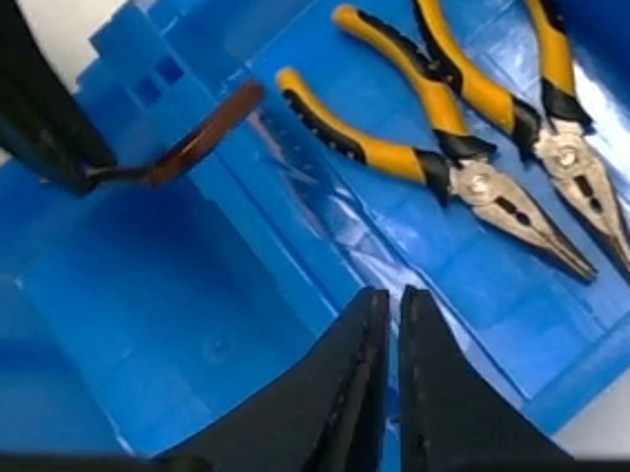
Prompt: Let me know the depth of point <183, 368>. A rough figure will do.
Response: about 40 cm

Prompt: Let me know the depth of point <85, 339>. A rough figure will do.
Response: about 42 cm

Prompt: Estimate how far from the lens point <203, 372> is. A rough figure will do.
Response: about 40 cm

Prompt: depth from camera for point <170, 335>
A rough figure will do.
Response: about 41 cm

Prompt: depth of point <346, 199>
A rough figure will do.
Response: about 38 cm

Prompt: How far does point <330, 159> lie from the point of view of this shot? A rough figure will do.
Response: about 39 cm

